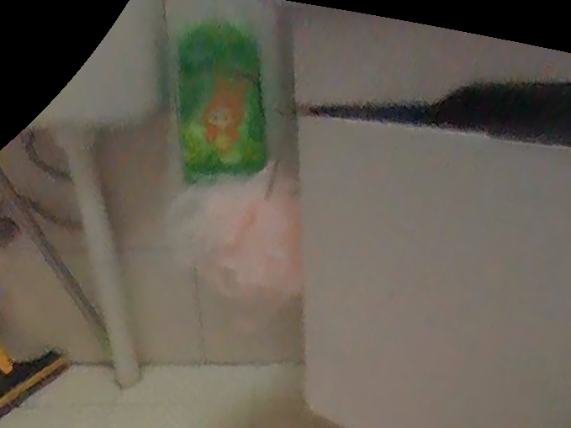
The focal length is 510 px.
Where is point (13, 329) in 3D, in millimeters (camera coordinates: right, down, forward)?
(-554, 235, 1049)

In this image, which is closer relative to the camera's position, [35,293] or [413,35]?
[413,35]

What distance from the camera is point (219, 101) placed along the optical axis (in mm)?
826

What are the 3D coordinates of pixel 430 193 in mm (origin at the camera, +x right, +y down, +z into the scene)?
(127, -18, 451)

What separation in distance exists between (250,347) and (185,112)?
0.50m

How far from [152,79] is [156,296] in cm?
41.6

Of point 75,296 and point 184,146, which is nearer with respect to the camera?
point 184,146

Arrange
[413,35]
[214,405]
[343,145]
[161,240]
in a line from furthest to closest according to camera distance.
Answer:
[214,405]
[161,240]
[343,145]
[413,35]

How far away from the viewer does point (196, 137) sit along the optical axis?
0.86 meters

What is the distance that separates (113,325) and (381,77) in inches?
32.11

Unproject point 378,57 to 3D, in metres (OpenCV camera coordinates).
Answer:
(0.079, -0.133, 0.437)

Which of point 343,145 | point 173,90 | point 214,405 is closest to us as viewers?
point 343,145

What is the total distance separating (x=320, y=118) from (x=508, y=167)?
0.841 feet

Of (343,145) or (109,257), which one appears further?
(109,257)

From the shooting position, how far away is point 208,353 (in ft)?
3.55

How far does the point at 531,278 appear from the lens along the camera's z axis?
408 mm

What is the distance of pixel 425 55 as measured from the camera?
34.9 cm

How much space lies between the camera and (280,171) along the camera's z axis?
25.23 inches

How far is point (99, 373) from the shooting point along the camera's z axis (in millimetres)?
1087

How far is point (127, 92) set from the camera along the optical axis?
0.87 m

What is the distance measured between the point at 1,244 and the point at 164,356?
389 millimetres

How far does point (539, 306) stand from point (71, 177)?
30.16 inches

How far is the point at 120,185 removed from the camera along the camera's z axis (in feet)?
3.05
